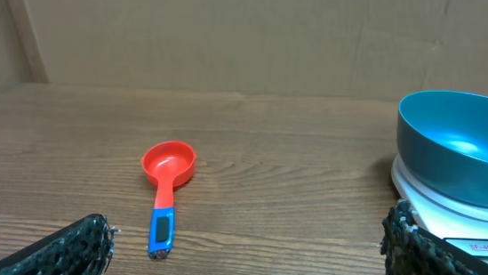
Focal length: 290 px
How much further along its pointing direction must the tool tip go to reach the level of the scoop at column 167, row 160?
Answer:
25.4 cm.
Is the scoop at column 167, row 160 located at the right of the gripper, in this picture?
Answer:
No.
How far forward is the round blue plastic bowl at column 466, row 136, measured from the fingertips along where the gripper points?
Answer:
26.2 cm.
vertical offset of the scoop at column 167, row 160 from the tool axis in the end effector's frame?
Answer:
13.4 cm down.
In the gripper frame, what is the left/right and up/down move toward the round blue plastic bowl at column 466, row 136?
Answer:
28.2 cm right and 10.1 cm down.
